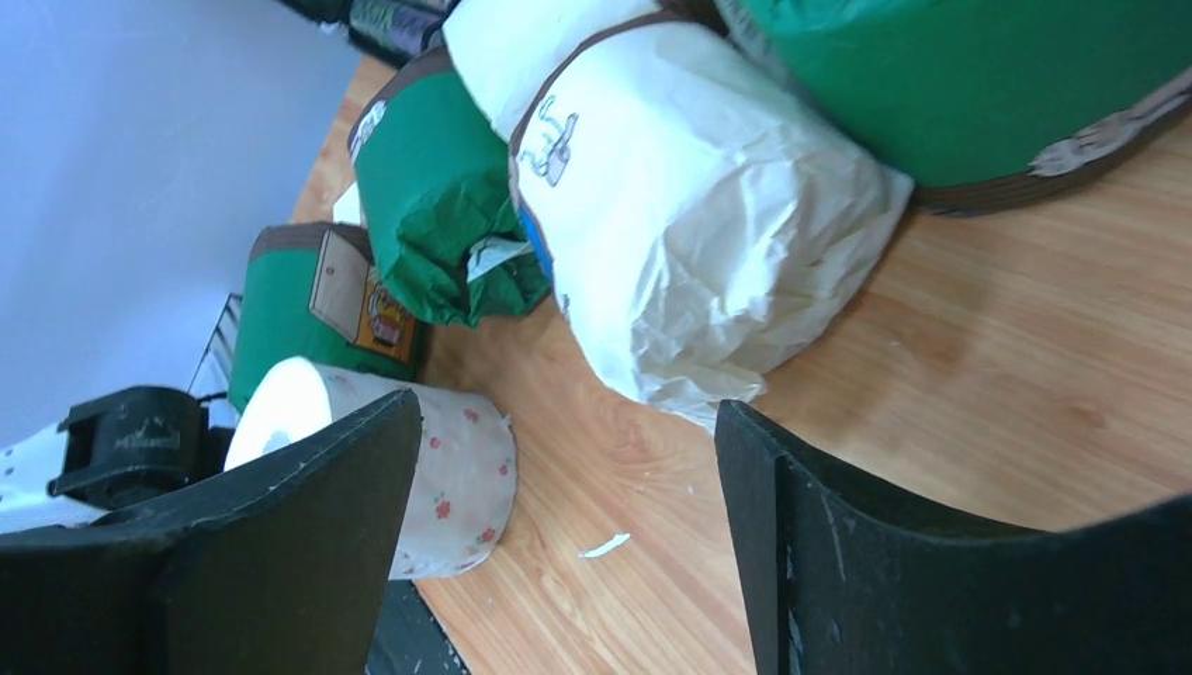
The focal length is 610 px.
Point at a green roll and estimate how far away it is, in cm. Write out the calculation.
Location: (457, 266)
Edges: (400, 71), (477, 322)
Apparent size = √((477 - 400)² + (322 - 71)²) = 263 px
Physical size ≈ 15.1 cm
Distance = focal length · physical size / apparent size = 610 · 15.1 / 263 = 35.0 cm
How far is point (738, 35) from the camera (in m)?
0.214
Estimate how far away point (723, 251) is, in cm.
17.4
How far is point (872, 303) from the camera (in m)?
0.243
